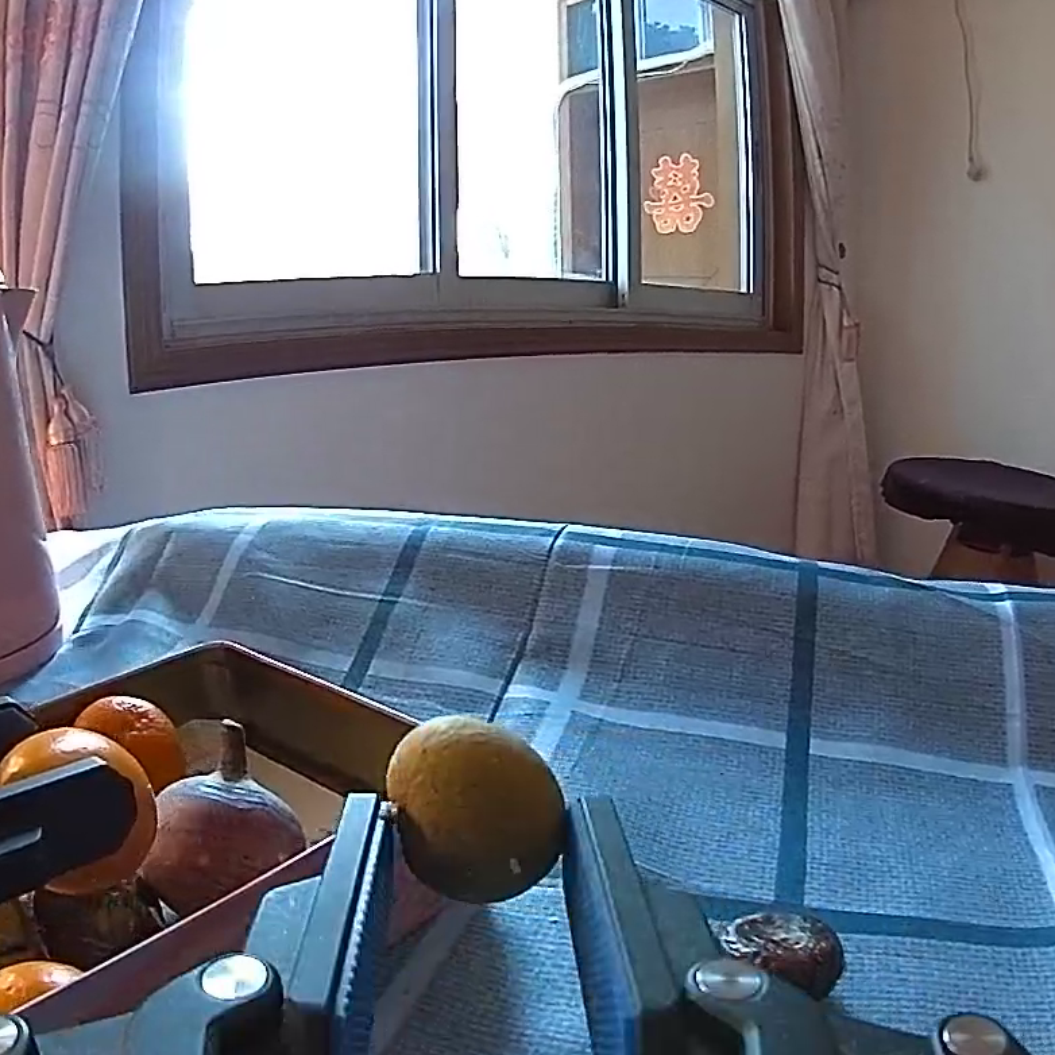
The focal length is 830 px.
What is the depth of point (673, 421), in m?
1.903
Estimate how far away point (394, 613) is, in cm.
42.0
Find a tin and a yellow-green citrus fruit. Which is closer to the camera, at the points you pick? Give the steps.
Tin: at (247, 683), depth ≈ 34.1 cm
Yellow-green citrus fruit: at (479, 827), depth ≈ 11.1 cm
Compare the depths: 11.1 < 34.1
Closer: yellow-green citrus fruit
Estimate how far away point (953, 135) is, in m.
1.840
